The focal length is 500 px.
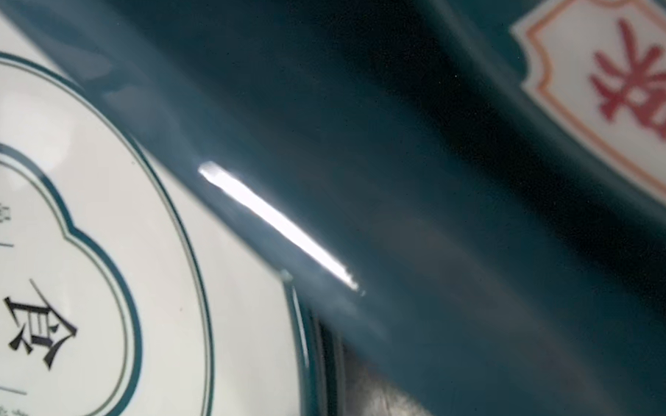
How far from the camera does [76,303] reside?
115 millimetres

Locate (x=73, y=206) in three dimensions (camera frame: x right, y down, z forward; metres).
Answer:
(-0.059, 0.000, 0.109)

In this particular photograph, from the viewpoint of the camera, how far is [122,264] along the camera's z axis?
10.8 cm

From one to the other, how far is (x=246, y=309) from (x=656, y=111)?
7.4 cm

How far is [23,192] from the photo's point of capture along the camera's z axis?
0.113 m

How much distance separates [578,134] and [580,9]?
16 millimetres

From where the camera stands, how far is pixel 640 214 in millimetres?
63

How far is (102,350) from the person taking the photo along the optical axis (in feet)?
0.378

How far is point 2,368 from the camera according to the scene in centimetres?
12.7

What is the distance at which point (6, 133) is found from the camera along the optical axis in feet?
0.361

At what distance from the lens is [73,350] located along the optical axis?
0.118 metres

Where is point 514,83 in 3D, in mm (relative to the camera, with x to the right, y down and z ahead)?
(23, -15, 64)

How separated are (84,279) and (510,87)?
0.099 metres

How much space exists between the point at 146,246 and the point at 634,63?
0.092 meters

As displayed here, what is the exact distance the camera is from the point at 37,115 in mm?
106

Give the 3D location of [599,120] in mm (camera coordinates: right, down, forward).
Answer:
(33, -10, 64)
